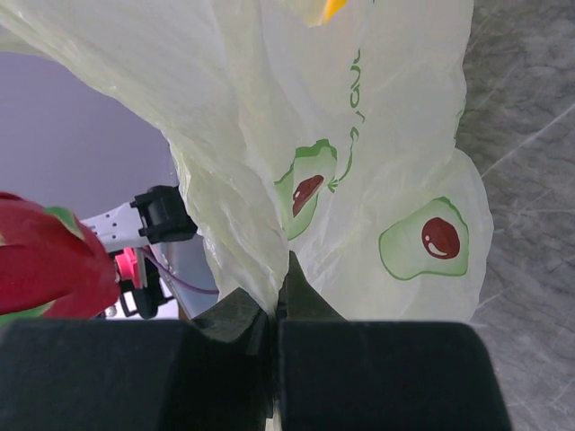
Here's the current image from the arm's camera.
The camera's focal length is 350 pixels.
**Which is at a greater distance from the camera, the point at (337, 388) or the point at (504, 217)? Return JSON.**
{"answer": "point at (504, 217)"}

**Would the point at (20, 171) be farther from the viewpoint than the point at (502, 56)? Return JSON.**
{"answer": true}

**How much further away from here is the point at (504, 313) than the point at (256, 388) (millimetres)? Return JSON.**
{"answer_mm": 199}

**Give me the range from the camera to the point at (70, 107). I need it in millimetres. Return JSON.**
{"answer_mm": 676}

